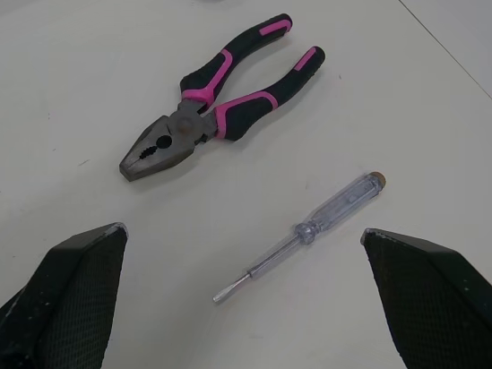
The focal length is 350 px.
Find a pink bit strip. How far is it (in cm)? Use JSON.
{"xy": [205, 95], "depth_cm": 20.1}
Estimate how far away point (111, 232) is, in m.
0.09
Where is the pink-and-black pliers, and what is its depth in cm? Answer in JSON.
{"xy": [171, 138], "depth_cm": 19.1}
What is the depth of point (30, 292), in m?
0.06
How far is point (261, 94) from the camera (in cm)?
21.0
